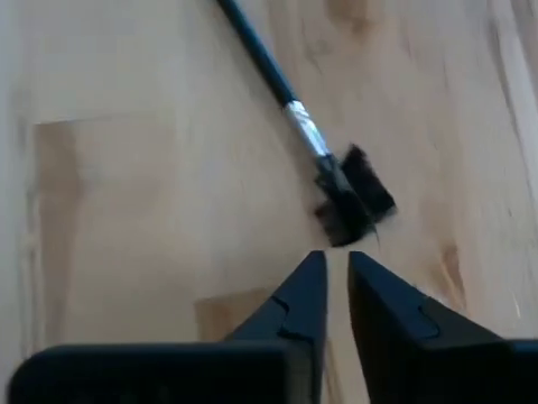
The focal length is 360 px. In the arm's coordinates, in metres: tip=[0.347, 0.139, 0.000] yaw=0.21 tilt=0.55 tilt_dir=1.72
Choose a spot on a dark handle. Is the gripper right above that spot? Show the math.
Dark handle: pixel (267, 65)
Going straight down, the gripper lands at: (338, 264)
Error right in the picture ~ -0.025 m
Error up in the picture ~ 0.069 m
Picture right, in the arm's axes = (cos(yaw), sin(yaw)) = (cos(0.21), sin(0.21)) = (0.978, 0.208)
Picture up, in the arm's axes = (-sin(yaw), cos(yaw)) = (-0.208, 0.978)
Move = error right * picture right + error up * picture up = -0.025 * (0.978, 0.208) + 0.069 * (-0.208, 0.978) = (-0.039, 0.062) m
Target = tip + move = (0.347, 0.139) + (-0.039, 0.062) = (0.308, 0.201) m
Length of the move = sqrt((-0.039)**2 + 0.062**2) = 0.073 m
Lined up (within 0.02 m)? 0.073 >= 0.02, so no
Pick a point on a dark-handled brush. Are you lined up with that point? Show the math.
Dark-handled brush: pixel (361, 203)
Going straight down, the gripper lands at: (338, 264)
Error right in the picture ~ 0.008 m
Error up in the picture ~ 0.021 m
Picture right, in the arm's axes = (cos(yaw), sin(yaw)) = (cos(0.21), sin(0.21)) = (0.978, 0.208)
Picture up, in the arm's axes = (-sin(yaw), cos(yaw)) = (-0.208, 0.978)
Move = error right * picture right + error up * picture up = 0.008 * (0.978, 0.208) + 0.021 * (-0.208, 0.978) = (0.003, 0.022) m
Target = tip + move = (0.347, 0.139) + (0.003, 0.022) = (0.350, 0.161) m
Length of the move = sqrt(0.003**2 + 0.022**2) = 0.022 m
Lined up (within 0.02 m)? 0.022 >= 0.02, so no
